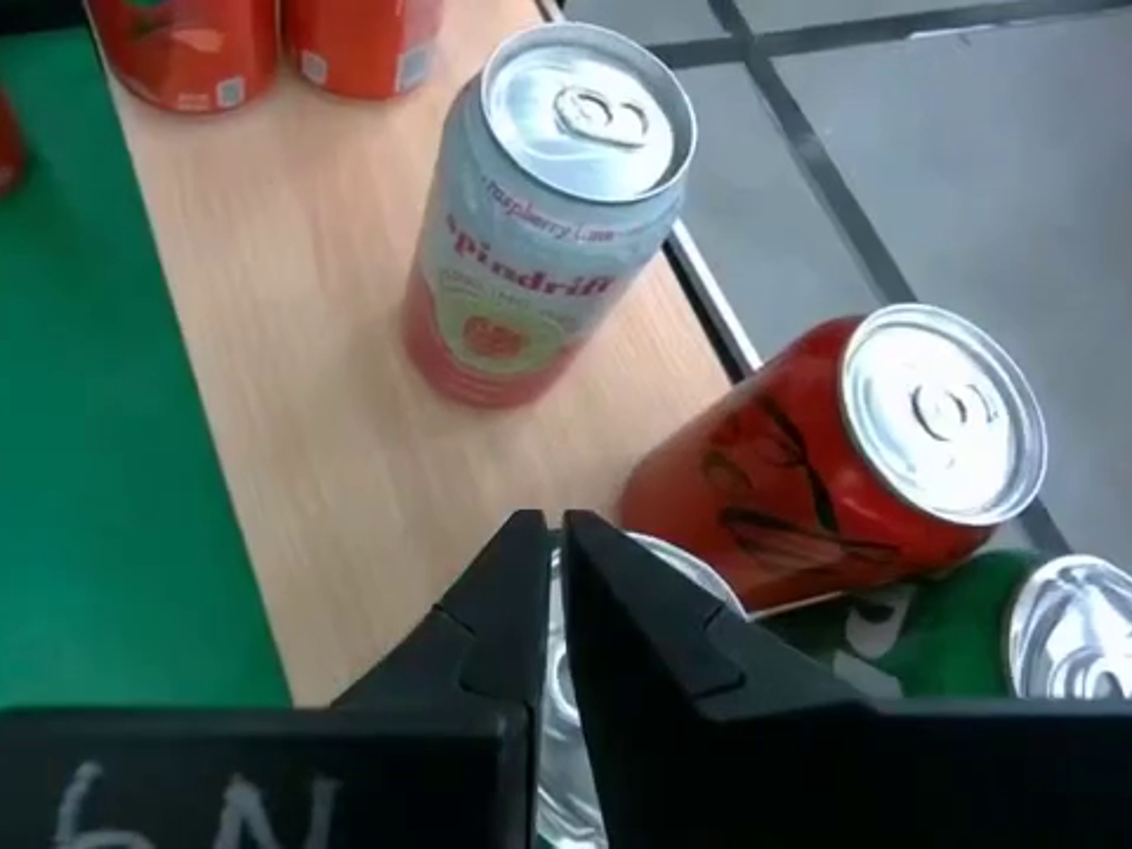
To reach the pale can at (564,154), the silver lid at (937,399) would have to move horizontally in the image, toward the left.
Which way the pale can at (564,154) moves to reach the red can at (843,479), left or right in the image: right.
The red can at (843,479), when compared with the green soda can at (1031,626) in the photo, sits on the left.
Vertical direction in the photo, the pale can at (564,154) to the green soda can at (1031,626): down.
